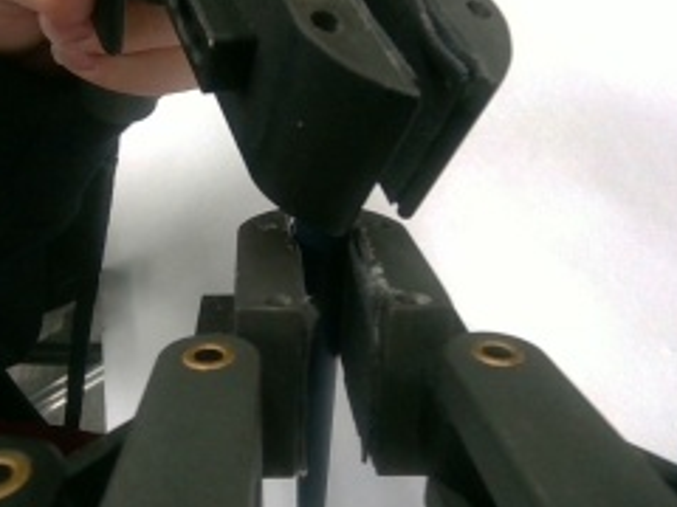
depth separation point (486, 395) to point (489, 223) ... 0.162m.
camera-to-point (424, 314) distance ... 0.081m.
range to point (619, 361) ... 0.175m.
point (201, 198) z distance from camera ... 0.330m.
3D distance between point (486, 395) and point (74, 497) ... 0.044m.
